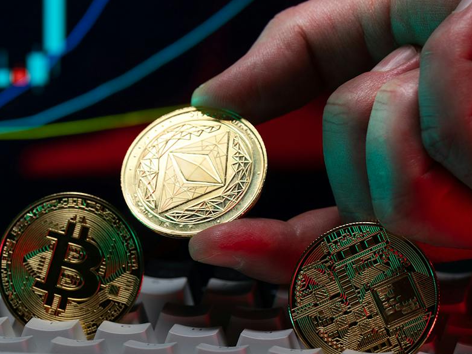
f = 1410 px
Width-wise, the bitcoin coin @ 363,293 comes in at 4.1 cm.
